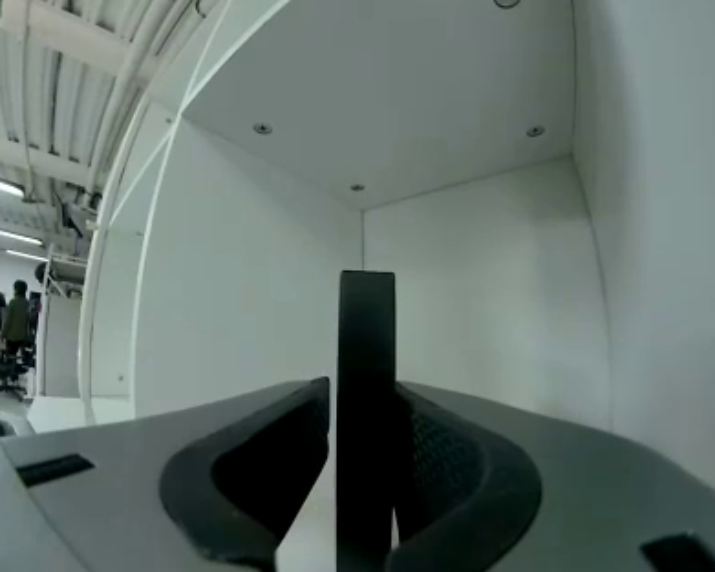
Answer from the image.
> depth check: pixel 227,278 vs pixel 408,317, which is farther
Pixel 408,317.
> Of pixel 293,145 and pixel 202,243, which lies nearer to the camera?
The nearer one is pixel 202,243.
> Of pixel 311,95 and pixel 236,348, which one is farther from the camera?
Pixel 236,348 lies farther out.
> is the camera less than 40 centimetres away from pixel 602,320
yes
